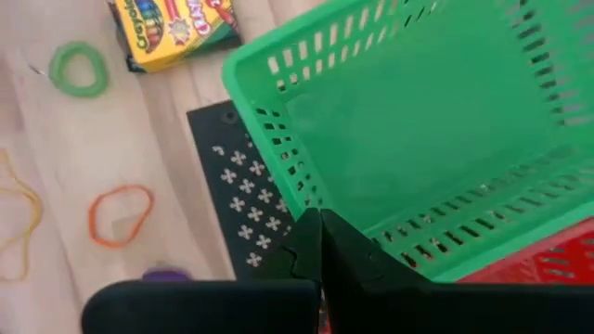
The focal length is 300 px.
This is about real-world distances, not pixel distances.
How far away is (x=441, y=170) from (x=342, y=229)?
0.110 meters

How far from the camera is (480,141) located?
170 millimetres

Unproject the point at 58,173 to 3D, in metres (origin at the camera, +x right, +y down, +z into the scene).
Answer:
(-0.223, 0.005, 0.281)

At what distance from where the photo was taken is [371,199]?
6.70 inches

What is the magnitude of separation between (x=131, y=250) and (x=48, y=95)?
16.6 centimetres

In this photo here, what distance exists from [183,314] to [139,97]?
0.980ft

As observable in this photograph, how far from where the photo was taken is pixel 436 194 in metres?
0.170

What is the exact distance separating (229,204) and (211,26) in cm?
18.4

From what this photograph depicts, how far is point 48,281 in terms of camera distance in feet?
0.923

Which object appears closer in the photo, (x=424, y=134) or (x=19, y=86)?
(x=424, y=134)

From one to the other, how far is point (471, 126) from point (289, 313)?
0.569 ft

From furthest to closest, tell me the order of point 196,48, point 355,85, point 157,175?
point 157,175 > point 196,48 > point 355,85

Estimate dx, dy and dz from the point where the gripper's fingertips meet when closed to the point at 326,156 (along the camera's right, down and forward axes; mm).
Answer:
(7, -25, 59)

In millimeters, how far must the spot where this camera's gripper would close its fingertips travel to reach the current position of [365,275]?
48

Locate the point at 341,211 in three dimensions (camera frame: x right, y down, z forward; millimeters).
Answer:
(26, 24, 169)

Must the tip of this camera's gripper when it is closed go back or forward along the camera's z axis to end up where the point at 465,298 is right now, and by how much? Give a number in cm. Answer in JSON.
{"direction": "back", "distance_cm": 7.4}

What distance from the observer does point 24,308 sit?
0.280 meters

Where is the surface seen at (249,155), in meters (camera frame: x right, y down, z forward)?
(-0.024, -0.007, 0.163)

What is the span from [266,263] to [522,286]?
46mm

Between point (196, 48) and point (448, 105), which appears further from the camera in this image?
point (196, 48)

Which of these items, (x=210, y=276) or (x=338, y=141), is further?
(x=210, y=276)

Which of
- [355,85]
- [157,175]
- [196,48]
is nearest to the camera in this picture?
[355,85]

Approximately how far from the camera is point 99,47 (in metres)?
0.283

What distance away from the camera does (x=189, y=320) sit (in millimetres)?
36

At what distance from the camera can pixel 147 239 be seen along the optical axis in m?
0.290

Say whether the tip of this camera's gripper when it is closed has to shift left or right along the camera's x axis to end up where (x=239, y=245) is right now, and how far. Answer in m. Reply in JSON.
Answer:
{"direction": "left", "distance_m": 0.040}

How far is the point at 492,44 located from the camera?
16.6 cm
